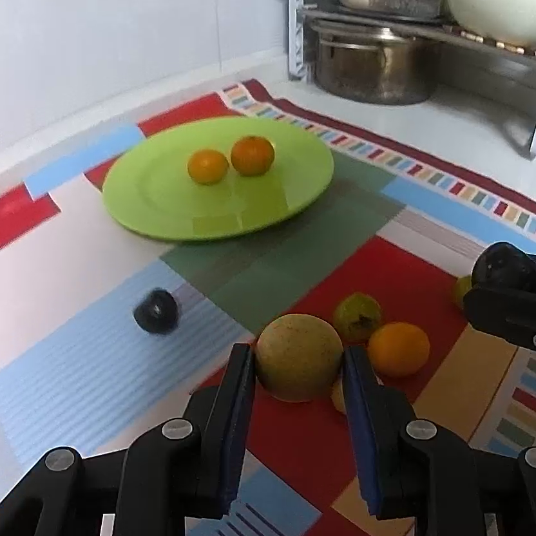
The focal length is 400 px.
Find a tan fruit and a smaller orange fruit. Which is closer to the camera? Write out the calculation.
Tan fruit: at (297, 348), depth ≈ 10.9 cm
Smaller orange fruit: at (250, 153), depth ≈ 35.6 cm
Depths: 10.9 < 35.6
Closer: tan fruit
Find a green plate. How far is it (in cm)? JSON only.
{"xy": [150, 194], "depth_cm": 35.0}
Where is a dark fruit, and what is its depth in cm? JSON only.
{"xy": [158, 313], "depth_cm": 23.0}
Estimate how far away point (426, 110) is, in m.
0.527
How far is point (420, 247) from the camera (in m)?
0.303
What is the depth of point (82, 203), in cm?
35.5
